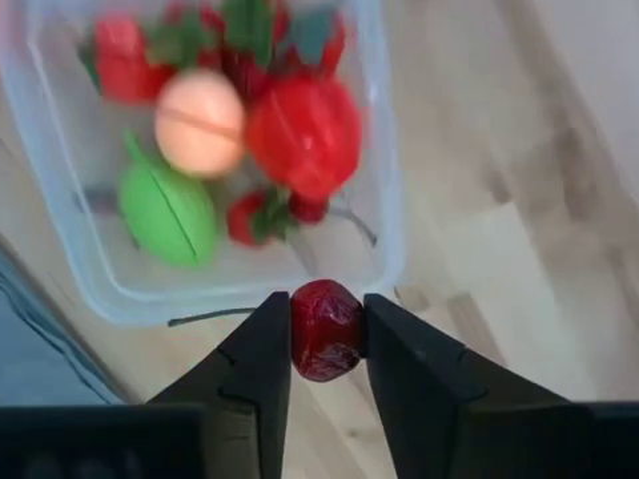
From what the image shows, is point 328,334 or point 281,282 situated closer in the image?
point 328,334

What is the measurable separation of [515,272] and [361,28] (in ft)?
0.562

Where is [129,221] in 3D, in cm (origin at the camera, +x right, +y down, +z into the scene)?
(-10.7, -1.0, 23.9)

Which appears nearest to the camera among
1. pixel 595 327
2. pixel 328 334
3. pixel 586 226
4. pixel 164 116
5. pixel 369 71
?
pixel 328 334

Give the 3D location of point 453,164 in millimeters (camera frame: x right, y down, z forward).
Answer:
(77, -44, 256)

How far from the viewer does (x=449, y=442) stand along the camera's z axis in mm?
66

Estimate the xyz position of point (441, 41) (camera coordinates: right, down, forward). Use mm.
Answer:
(65, -106, 235)

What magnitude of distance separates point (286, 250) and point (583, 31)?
0.660ft

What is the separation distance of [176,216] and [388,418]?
0.176 m

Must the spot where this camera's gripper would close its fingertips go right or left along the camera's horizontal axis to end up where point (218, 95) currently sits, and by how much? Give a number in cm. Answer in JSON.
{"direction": "left", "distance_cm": 5.3}

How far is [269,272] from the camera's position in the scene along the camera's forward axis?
0.944 ft

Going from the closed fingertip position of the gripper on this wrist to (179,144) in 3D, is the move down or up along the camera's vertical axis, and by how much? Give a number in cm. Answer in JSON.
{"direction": "up", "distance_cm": 6.4}

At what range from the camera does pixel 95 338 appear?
12.43 inches

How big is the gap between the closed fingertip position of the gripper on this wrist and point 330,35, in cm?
14.7

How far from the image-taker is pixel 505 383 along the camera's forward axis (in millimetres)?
65

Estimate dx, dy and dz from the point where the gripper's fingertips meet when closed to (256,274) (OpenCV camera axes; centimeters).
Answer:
(-4.7, 0.5, 18.0)

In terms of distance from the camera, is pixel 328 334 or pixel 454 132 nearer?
pixel 328 334

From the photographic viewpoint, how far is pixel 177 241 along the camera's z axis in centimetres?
23.7

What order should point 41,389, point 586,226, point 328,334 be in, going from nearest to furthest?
point 328,334
point 586,226
point 41,389

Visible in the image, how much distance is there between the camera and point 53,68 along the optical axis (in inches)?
9.92

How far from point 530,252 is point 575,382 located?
10.3 centimetres

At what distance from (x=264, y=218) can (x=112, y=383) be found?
0.643ft

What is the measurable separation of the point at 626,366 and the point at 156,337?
319 millimetres

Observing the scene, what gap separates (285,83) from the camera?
0.208 metres

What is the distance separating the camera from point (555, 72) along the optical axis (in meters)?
0.236

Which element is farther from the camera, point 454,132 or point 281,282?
point 281,282

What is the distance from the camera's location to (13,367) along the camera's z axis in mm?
318
